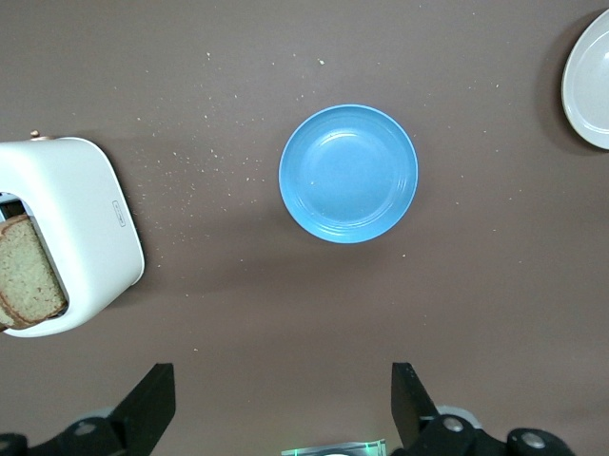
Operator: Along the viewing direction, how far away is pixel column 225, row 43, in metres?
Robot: 0.496 metres
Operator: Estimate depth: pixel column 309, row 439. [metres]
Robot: 0.676 metres
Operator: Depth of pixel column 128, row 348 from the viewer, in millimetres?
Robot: 617 millimetres
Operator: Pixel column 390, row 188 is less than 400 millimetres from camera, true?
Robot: nope
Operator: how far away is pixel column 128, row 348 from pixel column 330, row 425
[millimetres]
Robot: 381 millimetres
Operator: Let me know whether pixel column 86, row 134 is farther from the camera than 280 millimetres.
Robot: yep
